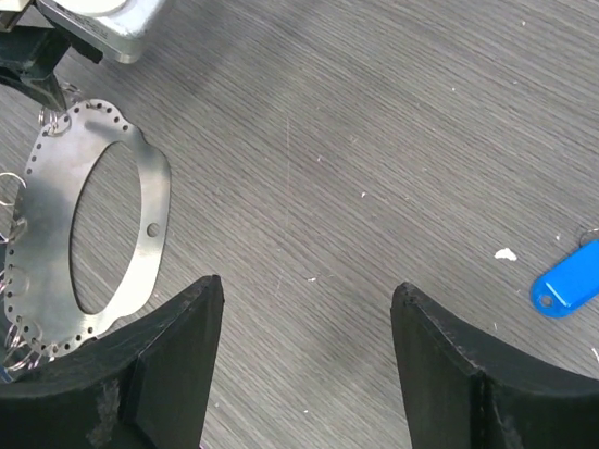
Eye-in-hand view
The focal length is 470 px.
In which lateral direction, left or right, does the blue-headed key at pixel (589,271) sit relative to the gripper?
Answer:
right
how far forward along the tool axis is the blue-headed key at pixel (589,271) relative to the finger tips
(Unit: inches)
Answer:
2.0
